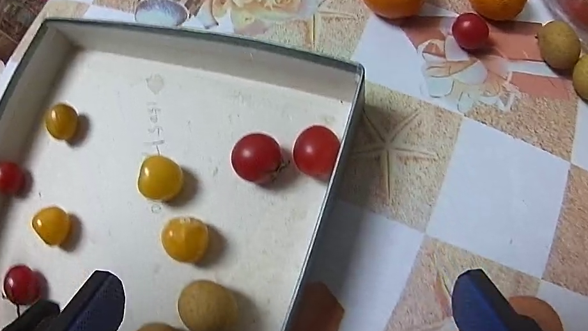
The red cherry tomato located at (316, 148), as compared with the yellow cherry tomato located at (185, 235), is found further to the right in the image.
Sliding the yellow cherry tomato located at (185, 235) over to the red cherry tomato located at (316, 148) would move it in the image in this vertical direction: up.
